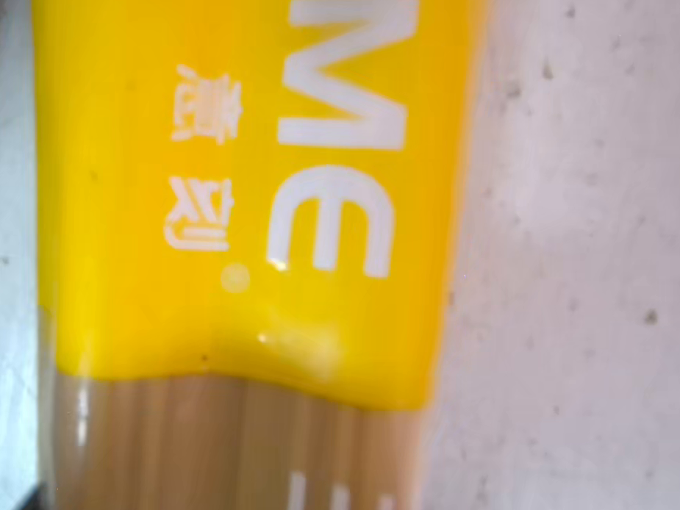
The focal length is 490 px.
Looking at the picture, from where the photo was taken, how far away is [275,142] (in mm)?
61

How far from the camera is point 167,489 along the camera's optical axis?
0.06 meters

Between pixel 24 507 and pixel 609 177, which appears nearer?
pixel 24 507

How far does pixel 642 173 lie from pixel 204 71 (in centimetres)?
8.1

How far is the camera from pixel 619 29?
0.10 m

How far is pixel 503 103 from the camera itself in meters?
0.10

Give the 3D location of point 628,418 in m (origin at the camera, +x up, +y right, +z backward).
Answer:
(-0.027, 0.049, -0.109)

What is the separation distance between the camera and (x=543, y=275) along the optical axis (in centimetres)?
10.3

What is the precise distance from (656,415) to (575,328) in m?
0.02

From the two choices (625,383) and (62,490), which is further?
(625,383)

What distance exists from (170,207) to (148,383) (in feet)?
0.07

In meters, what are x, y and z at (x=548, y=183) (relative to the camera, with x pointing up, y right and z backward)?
(0.012, 0.035, -0.101)

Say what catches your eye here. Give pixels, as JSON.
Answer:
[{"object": "clear yellow-ended spaghetti packet", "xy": [237, 171]}]

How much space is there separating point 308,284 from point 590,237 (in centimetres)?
6.2

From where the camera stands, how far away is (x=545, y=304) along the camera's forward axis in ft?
0.34

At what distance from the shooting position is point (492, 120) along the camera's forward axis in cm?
9.8

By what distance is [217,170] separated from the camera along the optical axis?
0.06 meters

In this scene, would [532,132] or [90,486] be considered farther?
[532,132]
